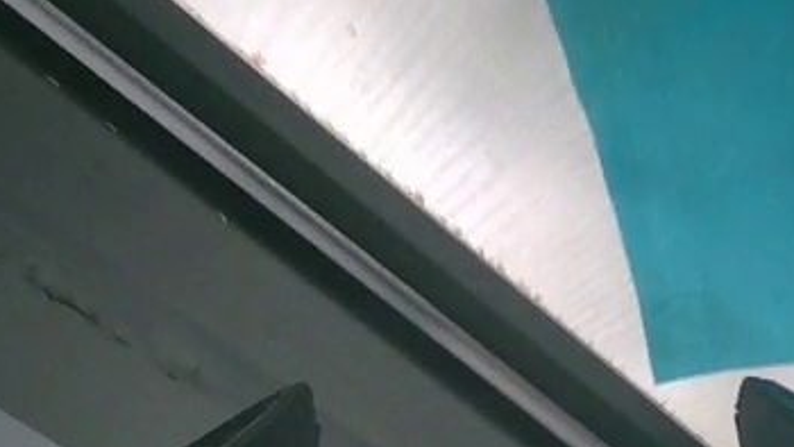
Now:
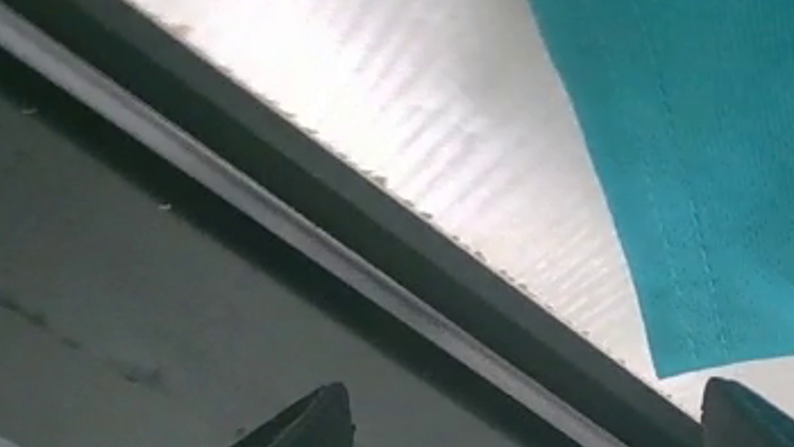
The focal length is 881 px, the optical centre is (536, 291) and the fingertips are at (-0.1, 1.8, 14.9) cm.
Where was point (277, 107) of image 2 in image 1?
[334, 131]
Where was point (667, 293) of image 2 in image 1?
[667, 305]
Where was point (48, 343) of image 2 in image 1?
[99, 340]
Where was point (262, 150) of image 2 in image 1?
[308, 170]
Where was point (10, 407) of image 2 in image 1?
[51, 402]
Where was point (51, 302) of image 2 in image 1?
[105, 302]
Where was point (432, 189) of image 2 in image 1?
[463, 208]
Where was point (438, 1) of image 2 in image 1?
[482, 46]
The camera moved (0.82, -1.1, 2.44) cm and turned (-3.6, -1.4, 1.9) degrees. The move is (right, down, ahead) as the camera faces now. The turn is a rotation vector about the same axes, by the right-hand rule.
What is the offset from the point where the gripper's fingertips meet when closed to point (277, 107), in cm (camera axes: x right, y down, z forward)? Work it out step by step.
Match in image 1: (334, 131)
Lens distortion: small
Without the rotation = (334, 131) rotated by (3.6, 1.4, -1.9) degrees = (348, 81)
Parallax in x = 348 - 277 = 71 px
Pixels from centre = 348 - 536 = -188 px
Depth = (focal length * move right - pixels from centre * move ahead) / parallax = (881 * 0.82 - (-188) * 2.44) / 71 = (722.42 - (-458.72)) / 71 = 1181.14 / 71 = 16.6 cm
Right of the camera = (x - centre x) * depth / focal length = (277 - 536) * 16.6 / 881 = -4.9 cm
Down from the camera = (y - centre y) * depth / focal length = (107 - 291) * 16.6 / 881 = -3.5 cm
Offset = (right, down, depth) - fingertips = (-4.9, -3.5, 16.6) - (-0.1, 1.8, 14.9) = (-4.8, -5.3, 1.7) cm
Between the fingers? no
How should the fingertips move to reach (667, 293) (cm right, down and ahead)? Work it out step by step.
Match in image 1: (667, 305)
Lens distortion: small
Without the rotation = (667, 305) rotated by (3.6, 1.4, -1.9) degrees = (689, 245)
Parallax in y = 245 - 293 = -48 px
Pixels from centre = 245 - 291 = -46 px
Depth = (focal length * move down - pixels from centre * move ahead) / parallax = (881 * (-1.1) - (-46) * 2.44) / (-48) = (-969.1 - (-112.24)) / (-48) = -856.86 / (-48) = 17.9 cm
Right of the camera = (x - centre x) * depth / focal length = (667 - 536) * 17.9 / 881 = 2.7 cm
Down from the camera = (y - centre y) * depth / focal length = (293 - 291) * 17.9 / 881 = 0.0 cm
Offset = (right, down, depth) - fingertips = (2.7, 0.0, 17.9) - (-0.1, 1.8, 14.9) = (2.8, -1.8, 3.0) cm
Between the fingers? no
